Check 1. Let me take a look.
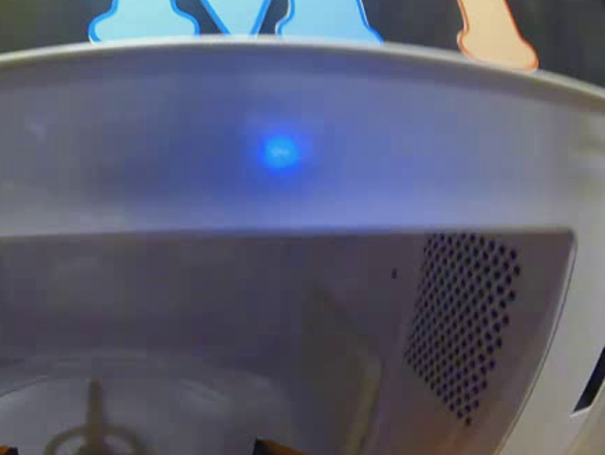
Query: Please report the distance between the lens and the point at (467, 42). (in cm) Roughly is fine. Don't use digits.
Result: fifty centimetres
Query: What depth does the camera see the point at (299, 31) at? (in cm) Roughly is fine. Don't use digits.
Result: forty-four centimetres
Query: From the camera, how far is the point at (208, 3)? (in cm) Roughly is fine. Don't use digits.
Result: forty-one centimetres
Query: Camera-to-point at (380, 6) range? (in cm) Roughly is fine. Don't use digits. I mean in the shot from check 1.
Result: forty-seven centimetres
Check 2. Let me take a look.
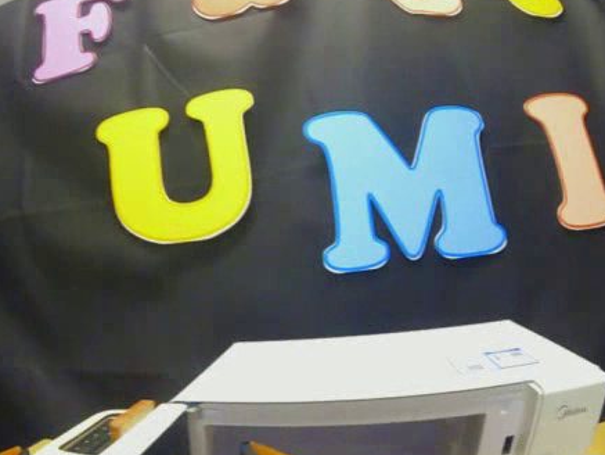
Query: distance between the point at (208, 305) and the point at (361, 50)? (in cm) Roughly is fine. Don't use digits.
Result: sixty-one centimetres
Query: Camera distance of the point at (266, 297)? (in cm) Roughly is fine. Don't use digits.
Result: seventy-four centimetres
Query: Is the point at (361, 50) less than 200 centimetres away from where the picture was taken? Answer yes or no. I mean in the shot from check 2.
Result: yes
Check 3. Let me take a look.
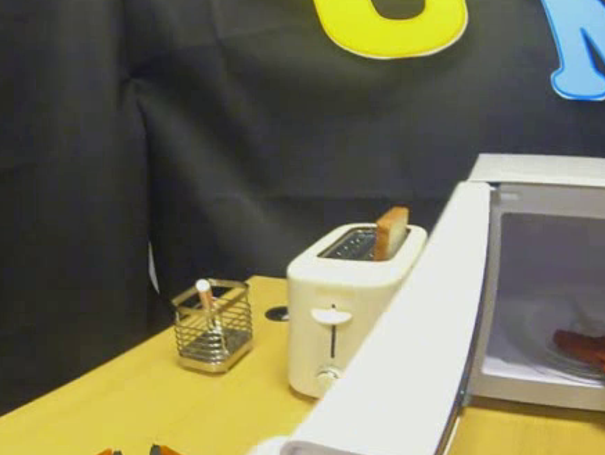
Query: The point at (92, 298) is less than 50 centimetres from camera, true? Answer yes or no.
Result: no
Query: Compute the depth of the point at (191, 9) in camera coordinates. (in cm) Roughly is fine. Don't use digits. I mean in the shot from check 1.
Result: forty-one centimetres
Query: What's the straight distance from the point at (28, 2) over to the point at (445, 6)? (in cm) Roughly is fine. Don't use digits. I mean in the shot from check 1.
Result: forty-eight centimetres
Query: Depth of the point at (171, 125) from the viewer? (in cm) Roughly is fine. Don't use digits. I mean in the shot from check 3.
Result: ninety-one centimetres
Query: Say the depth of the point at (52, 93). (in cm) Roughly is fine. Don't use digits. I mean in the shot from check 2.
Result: eighty-four centimetres
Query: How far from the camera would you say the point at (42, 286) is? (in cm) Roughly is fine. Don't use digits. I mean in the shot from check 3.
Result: seventy-four centimetres
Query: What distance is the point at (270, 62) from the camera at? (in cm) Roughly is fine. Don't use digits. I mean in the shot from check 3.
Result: eighty centimetres
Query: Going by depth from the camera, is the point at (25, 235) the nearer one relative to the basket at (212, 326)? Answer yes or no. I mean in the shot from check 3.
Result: no
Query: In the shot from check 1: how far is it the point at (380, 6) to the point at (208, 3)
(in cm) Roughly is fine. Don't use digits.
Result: twenty centimetres
